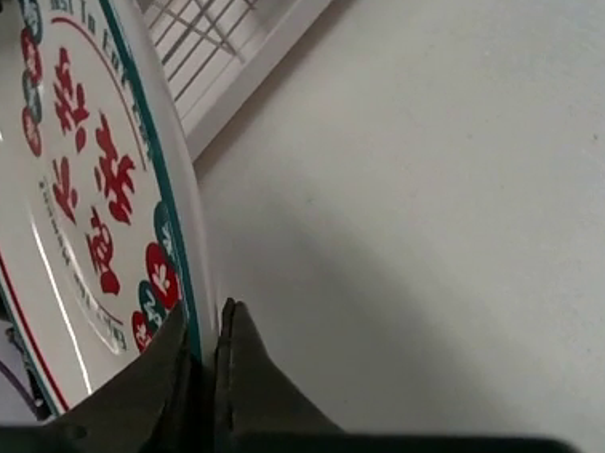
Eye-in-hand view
distance the surface at (324, 53) to the surface at (429, 373): 257 millimeters
the surface at (242, 111) distance from lens: 531 millimeters
the surface at (546, 301) distance from viewpoint: 340 millimeters
